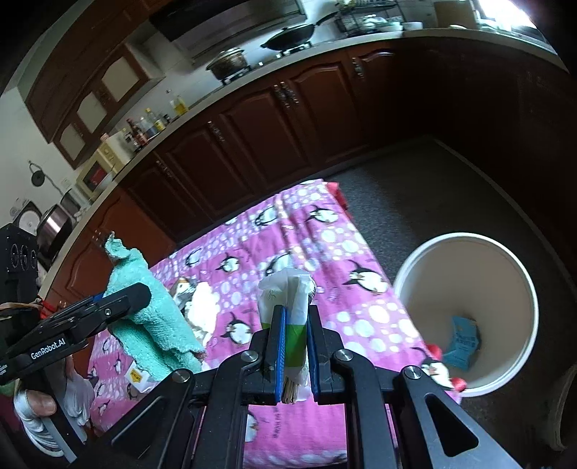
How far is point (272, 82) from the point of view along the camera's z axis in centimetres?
88.0

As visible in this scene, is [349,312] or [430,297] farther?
[430,297]

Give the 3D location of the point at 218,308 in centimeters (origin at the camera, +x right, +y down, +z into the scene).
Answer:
(-11.7, 8.4, 34.2)

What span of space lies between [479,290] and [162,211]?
1.679 meters

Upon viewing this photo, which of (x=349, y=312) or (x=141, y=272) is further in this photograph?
(x=349, y=312)

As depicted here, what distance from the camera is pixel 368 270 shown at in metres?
0.266

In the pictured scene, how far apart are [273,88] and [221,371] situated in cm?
123.1

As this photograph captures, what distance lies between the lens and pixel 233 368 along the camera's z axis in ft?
0.237

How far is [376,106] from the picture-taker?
1007 mm

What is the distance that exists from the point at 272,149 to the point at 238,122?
0.258 meters

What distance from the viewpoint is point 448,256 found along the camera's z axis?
1.105 feet

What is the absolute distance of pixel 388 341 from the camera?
0.592ft

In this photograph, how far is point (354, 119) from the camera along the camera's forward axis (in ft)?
3.510

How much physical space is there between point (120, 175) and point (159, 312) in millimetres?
1486

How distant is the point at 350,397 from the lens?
0.201 ft

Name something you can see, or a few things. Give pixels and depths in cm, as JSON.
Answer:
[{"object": "packet", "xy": [289, 299], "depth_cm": 11.7}, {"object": "white bucket", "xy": [408, 274], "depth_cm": 32.4}]

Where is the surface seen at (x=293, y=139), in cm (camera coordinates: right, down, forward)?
(1.4, -66.2, 114.1)

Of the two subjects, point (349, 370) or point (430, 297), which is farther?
point (430, 297)
